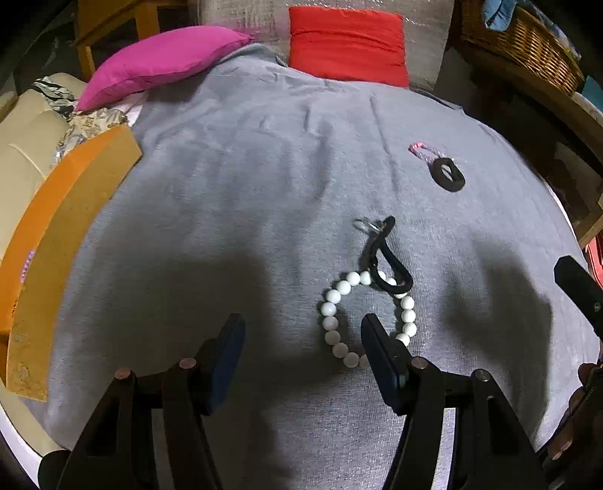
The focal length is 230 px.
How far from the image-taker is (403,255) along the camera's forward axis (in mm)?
168

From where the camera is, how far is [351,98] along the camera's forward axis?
0.36 metres

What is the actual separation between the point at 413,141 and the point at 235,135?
248 mm

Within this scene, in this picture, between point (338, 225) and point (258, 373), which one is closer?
point (258, 373)

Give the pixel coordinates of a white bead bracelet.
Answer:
[332, 320]

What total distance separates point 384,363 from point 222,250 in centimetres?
14.3

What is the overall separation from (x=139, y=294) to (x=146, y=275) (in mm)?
18

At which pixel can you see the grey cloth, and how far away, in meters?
[245,170], 0.230 meters

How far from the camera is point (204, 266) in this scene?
16.8 centimetres

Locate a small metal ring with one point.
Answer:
(366, 225)

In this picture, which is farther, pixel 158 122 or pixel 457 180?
pixel 158 122

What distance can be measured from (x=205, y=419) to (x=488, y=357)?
20.5 centimetres

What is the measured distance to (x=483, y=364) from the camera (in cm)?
11.9

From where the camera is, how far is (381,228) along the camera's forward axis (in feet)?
0.58

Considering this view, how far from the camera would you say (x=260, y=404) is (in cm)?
11.9

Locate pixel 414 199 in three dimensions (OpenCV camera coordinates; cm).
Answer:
(11.1, -5.8, 20.1)

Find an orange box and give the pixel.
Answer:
(57,245)

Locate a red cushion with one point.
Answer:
(347, 43)

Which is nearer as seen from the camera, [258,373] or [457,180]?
[258,373]

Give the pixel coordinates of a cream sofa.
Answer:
[23,158]

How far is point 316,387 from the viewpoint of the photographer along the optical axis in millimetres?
124

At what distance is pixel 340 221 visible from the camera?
0.19 metres

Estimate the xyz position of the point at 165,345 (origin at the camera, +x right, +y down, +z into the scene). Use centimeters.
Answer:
(-9.4, 6.0, 13.3)
